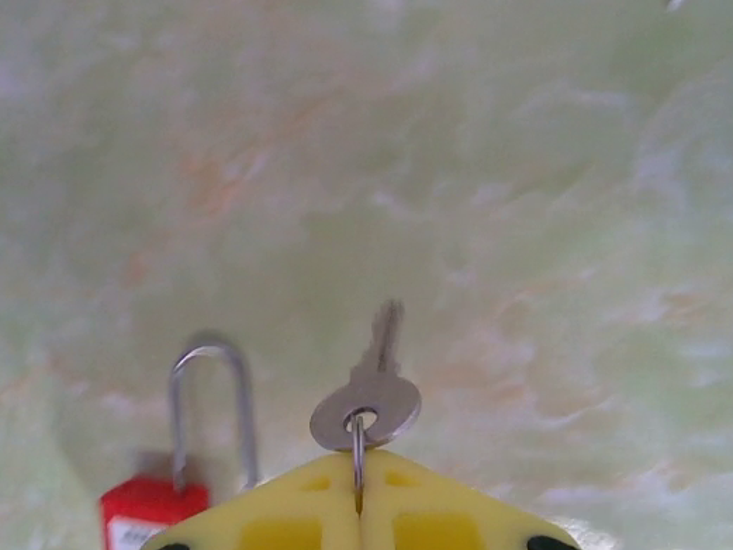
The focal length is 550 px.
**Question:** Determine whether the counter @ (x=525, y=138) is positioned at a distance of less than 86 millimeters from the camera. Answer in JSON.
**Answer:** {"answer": false}

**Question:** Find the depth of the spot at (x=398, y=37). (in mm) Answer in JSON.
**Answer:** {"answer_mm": 175}

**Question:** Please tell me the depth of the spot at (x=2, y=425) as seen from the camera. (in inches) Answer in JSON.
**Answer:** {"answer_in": 10.0}

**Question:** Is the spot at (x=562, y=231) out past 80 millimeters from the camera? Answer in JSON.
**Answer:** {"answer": true}

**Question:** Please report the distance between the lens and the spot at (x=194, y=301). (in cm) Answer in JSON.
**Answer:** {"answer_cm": 21.0}

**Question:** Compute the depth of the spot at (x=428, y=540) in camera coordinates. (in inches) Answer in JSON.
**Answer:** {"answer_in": 2.9}

